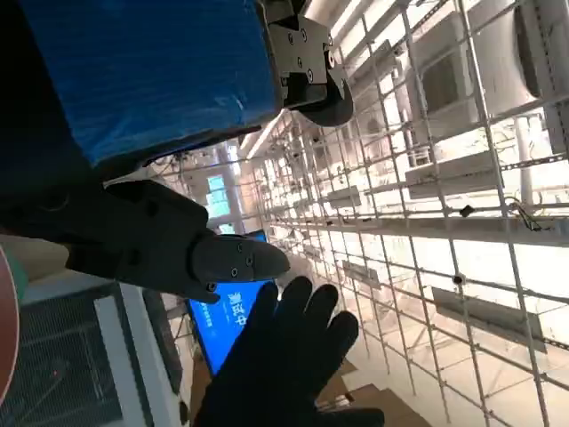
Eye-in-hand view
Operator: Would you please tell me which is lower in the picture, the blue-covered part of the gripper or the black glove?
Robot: The black glove is lower in the picture than the blue-covered part.
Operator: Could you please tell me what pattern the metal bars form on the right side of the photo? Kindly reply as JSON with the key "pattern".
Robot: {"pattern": "grid"}
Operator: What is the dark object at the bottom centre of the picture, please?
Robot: A black-gloved hand
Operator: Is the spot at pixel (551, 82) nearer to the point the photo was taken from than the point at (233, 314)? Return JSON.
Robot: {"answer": false}
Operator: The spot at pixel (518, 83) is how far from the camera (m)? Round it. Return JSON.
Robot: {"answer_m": 2.1}
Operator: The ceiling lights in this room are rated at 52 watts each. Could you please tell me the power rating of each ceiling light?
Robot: Each ceiling light is rated at 52 watts.
